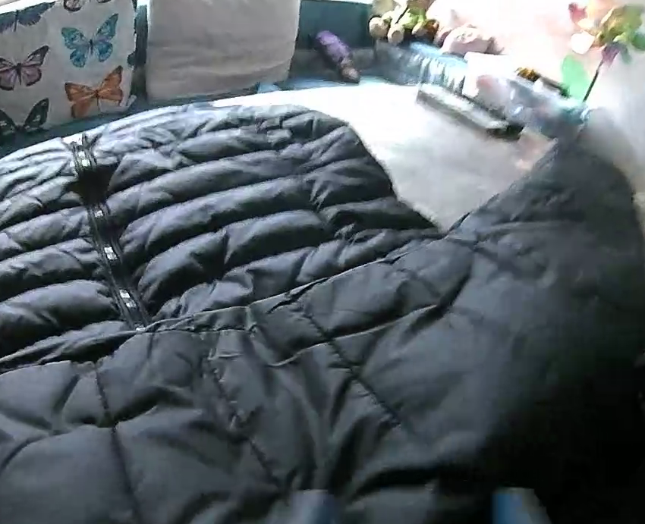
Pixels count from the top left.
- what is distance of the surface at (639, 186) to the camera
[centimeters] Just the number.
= 155.9
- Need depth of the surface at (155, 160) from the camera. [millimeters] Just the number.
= 334
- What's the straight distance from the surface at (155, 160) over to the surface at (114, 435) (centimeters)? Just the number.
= 22.3
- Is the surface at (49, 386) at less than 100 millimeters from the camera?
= no
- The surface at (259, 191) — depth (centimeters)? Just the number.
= 30.9
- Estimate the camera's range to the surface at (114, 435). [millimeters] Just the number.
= 170
